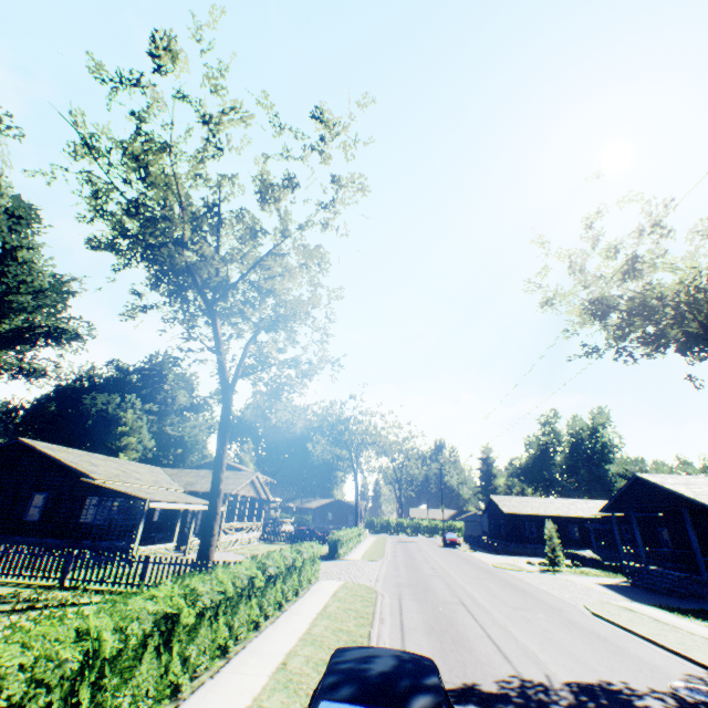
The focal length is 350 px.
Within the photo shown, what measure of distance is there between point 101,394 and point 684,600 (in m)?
67.3

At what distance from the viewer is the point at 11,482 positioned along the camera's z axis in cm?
2239

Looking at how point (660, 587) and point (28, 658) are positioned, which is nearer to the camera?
point (28, 658)

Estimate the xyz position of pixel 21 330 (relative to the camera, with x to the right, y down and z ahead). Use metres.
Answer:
(-40.41, -2.89, 43.03)

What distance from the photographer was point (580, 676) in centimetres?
849

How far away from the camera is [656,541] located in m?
29.3

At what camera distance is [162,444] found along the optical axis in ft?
209

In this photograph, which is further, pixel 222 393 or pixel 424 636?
pixel 222 393

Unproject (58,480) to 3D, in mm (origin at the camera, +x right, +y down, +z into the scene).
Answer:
(-18534, 7933, 22172)

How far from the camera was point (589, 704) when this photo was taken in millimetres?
7188

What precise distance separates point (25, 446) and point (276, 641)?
24.0 m

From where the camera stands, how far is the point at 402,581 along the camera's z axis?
19734mm

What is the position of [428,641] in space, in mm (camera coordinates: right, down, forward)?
(2197, 8445, 10414)

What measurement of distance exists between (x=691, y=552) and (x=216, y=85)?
41.5m

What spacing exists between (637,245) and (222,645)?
23241 mm

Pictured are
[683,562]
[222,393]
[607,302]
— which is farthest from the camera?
[683,562]

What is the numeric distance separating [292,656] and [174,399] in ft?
215

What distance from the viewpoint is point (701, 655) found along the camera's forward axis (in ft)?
33.1

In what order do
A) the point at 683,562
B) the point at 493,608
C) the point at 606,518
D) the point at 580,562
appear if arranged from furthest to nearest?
1. the point at 606,518
2. the point at 580,562
3. the point at 683,562
4. the point at 493,608

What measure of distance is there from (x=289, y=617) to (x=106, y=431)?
5694cm

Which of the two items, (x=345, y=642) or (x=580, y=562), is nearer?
(x=345, y=642)

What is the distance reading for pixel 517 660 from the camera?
30.3 ft

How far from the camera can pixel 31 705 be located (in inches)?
147
